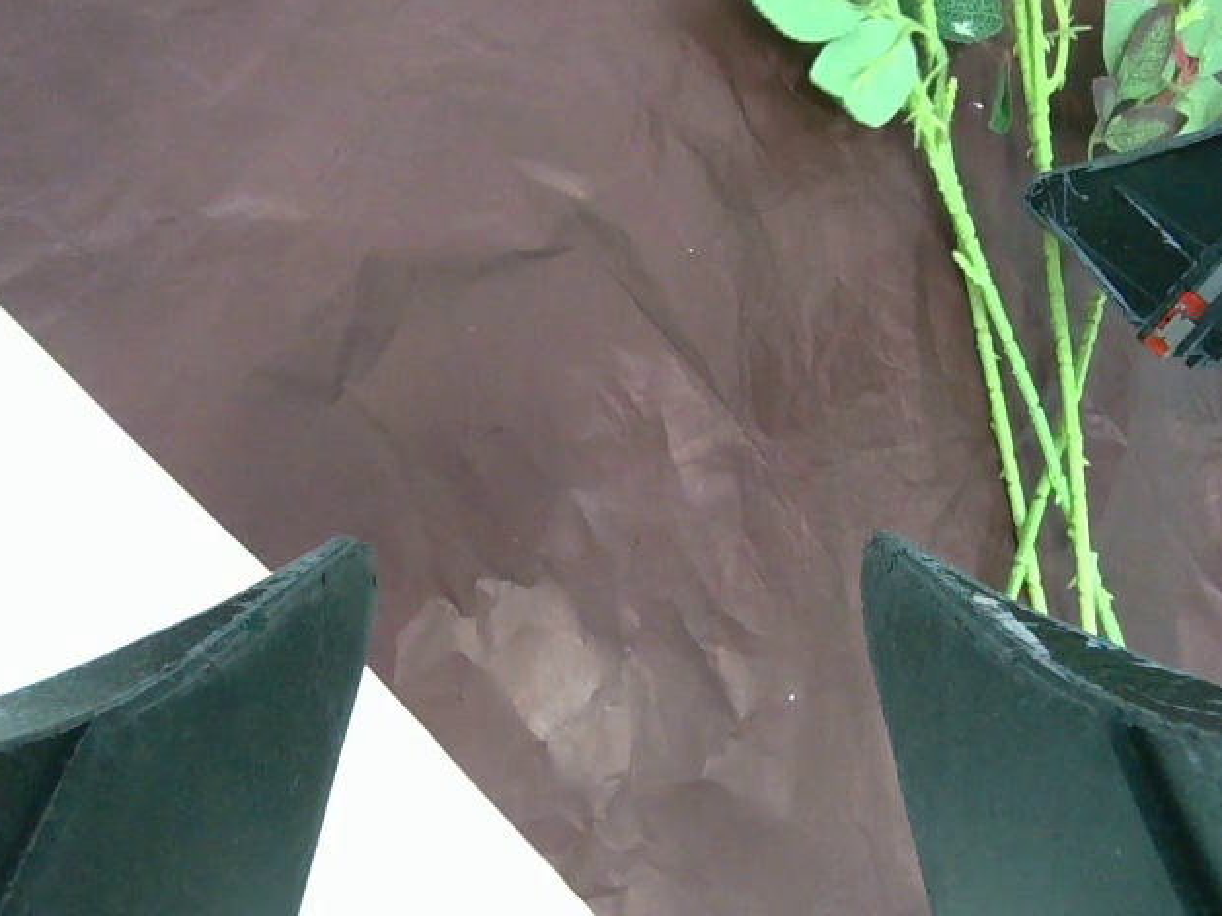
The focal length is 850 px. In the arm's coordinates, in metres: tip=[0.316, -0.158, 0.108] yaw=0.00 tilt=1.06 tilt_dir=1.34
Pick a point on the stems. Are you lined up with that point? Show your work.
Stems: pixel (1033, 412)
Spot straight below the gripper: (492, 559)
Error right in the image ≈ 0.206 m
Error up in the image ≈ 0.055 m
Image right, in the arm's axes = (cos(yaw), sin(yaw)) = (cos(0.00), sin(0.00)) = (1.000, 0.000)
Image up, in the arm's axes = (-sin(yaw), cos(yaw)) = (0.000, 1.000)
Move = error right × image right + error up × image up = 0.206 × (1.000, 0.000) + 0.055 × (0.000, 1.000) = (0.206, 0.055) m
New position = tip + move = (0.316, -0.158) + (0.206, 0.055) = (0.522, -0.103) m
Distance to move = √(0.206² + 0.055²) = 0.213 m
Lined up (within 0.02 m)? 0.213 ≥ 0.02, so no
